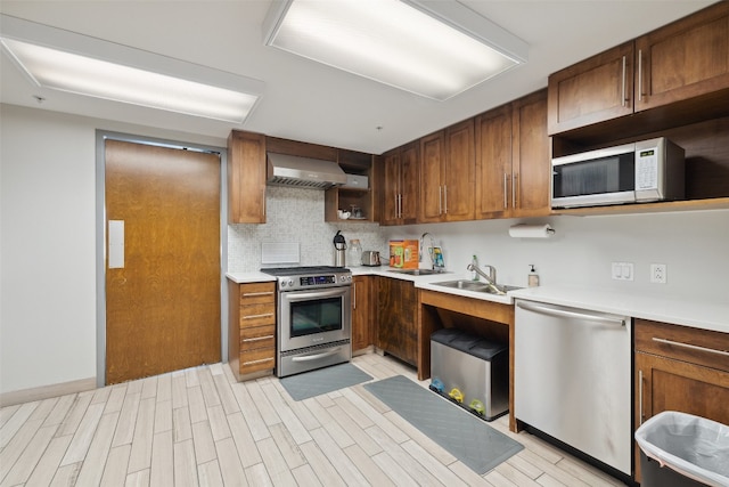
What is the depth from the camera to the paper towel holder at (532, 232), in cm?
253.7
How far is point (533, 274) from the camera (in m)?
2.627
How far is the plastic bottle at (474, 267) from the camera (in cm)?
313.3
